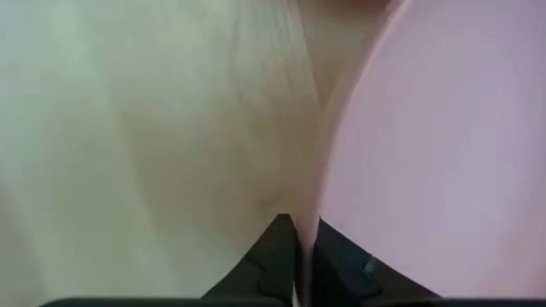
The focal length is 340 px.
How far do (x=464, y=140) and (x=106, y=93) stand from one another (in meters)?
0.144

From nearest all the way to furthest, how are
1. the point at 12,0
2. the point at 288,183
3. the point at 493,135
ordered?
the point at 12,0 < the point at 493,135 < the point at 288,183

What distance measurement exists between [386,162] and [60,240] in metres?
0.129

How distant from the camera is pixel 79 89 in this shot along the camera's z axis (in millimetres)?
131

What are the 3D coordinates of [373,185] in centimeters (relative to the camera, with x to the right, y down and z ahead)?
(3.5, 1.1, 12.2)

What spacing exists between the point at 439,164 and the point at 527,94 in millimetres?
51

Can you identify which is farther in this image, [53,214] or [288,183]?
[288,183]

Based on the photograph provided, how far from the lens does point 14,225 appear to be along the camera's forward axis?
12.5 cm

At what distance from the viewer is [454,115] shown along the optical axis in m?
0.134

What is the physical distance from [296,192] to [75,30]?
11.9cm

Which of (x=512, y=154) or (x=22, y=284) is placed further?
(x=512, y=154)

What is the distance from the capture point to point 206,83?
0.152 metres

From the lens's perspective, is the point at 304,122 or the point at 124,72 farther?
the point at 304,122

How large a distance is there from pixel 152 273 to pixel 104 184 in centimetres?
4.5

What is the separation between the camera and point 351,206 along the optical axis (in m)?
0.118

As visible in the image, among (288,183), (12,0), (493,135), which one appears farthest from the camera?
(288,183)

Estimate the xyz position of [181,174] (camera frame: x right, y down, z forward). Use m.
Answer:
(-0.041, 0.009, 0.150)

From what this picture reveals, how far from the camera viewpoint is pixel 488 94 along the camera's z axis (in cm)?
13.8

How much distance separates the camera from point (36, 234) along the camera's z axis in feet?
0.420

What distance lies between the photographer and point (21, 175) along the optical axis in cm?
12.5

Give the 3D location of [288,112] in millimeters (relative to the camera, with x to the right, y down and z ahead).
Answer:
(8, -20, 170)

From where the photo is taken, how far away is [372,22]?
0.609 ft

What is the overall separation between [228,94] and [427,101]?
0.268 feet
